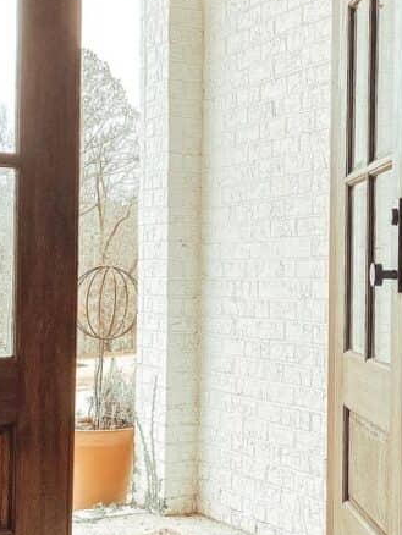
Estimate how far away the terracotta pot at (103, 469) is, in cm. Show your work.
Endpoints: (103, 428), (103, 507)
True span ≈ 36.9 cm
Span in the image = 507 - 428 = 79 px
Focal length ≈ 1050 px
Depth = focal length × true span / span in the image = 1050 × 36.9 / 79 = 490.4 cm
